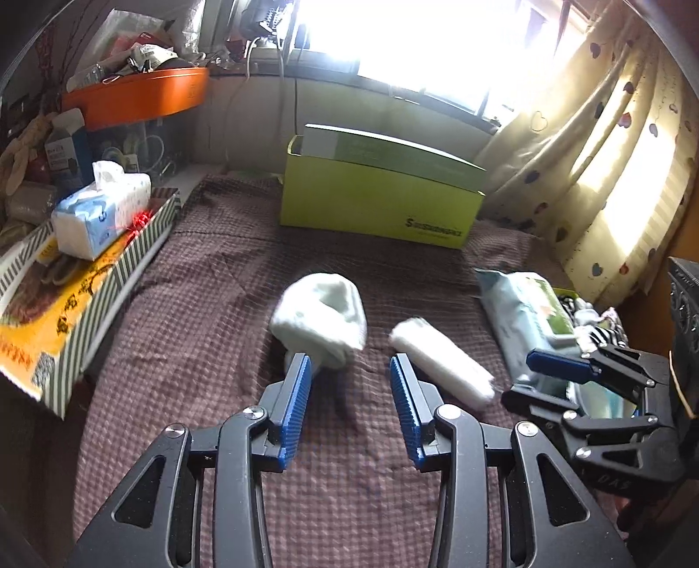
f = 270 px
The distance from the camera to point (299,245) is 310 mm.
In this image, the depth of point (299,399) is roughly 94 mm.
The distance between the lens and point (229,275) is 248 mm.
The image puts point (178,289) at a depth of 222 mm.
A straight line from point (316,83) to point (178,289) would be 446 mm long.
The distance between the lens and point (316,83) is 395 mm.
